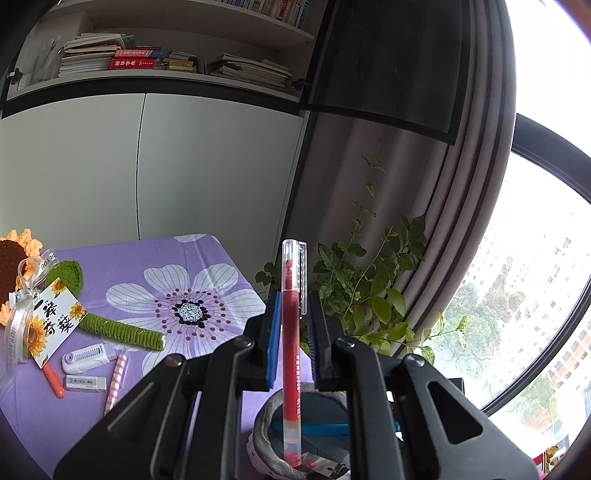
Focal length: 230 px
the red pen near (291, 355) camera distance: 11cm
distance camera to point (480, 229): 42cm
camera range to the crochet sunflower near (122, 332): 18cm
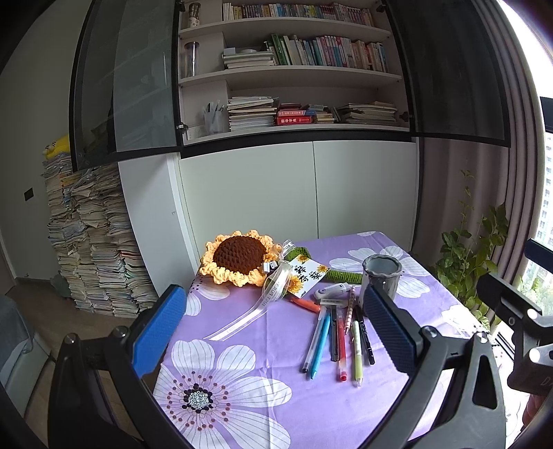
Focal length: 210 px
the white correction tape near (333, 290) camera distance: 41cm
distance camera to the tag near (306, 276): 45cm
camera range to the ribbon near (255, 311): 39cm
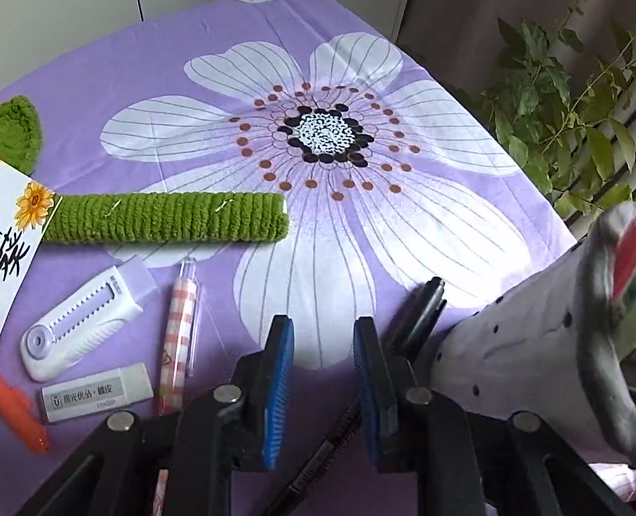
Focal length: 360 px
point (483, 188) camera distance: 19cm
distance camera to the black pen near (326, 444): 12cm
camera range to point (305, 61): 23cm
